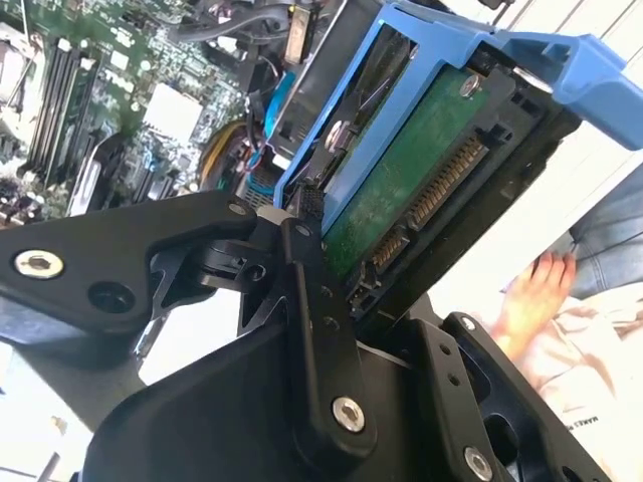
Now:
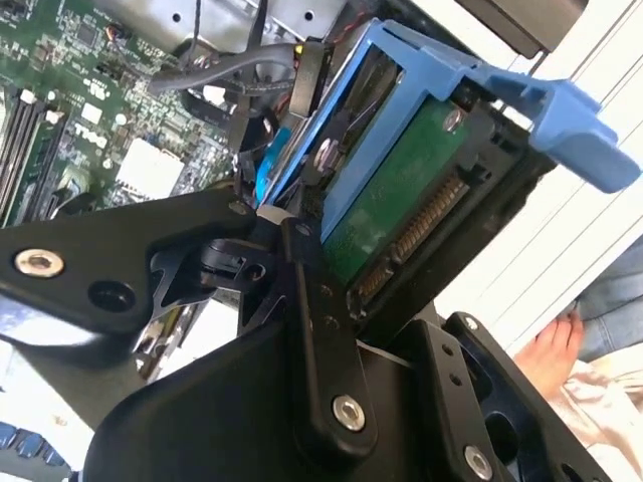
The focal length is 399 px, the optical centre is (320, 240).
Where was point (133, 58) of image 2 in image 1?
[154, 7]
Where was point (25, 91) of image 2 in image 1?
[62, 40]
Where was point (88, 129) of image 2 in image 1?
[117, 74]
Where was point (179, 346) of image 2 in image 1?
hidden
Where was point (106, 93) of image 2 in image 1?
[132, 41]
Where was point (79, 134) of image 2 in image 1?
[109, 79]
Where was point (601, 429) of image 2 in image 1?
[583, 355]
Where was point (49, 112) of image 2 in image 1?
[83, 60]
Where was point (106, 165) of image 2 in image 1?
[134, 108]
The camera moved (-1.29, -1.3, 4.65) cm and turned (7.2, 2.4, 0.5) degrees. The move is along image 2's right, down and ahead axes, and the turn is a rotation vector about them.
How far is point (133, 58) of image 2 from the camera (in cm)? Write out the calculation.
Match in image 1: (154, 7)
Lens distortion: small
Without the rotation = (154, 7) rotated by (-7.2, -2.4, -0.5) degrees = (143, 68)
Disparity in x = 143 - 133 = 10 px
Pixels from centre = 143 - 320 = -177 px
Depth = (focal length * move right - pixels from centre * move ahead) / disparity = (399 * (-1.29) - (-177) * 4.65) / 10 = (-514.71 - (-823.05)) / 10 = 308.34 / 10 = 30.8 cm
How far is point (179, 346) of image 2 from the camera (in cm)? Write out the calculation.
Match in image 1: hidden, so can't triangulate
Estimated depth ≈ 24.6 cm
